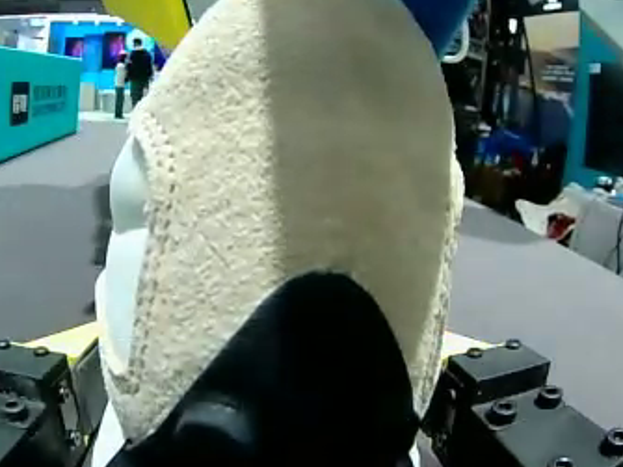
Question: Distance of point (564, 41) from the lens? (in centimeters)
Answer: 256.8

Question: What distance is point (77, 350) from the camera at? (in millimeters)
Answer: 77

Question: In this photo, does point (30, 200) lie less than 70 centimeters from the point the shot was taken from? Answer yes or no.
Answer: Yes.

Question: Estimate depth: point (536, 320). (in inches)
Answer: 8.2

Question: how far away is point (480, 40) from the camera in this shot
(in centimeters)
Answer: 239.7

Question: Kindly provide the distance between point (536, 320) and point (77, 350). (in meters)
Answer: 0.232

